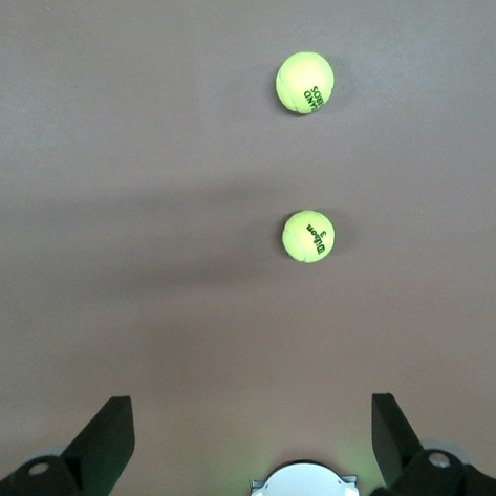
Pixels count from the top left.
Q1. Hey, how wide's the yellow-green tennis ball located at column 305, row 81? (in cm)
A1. 6.8

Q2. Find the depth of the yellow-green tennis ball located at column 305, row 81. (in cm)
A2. 45.6

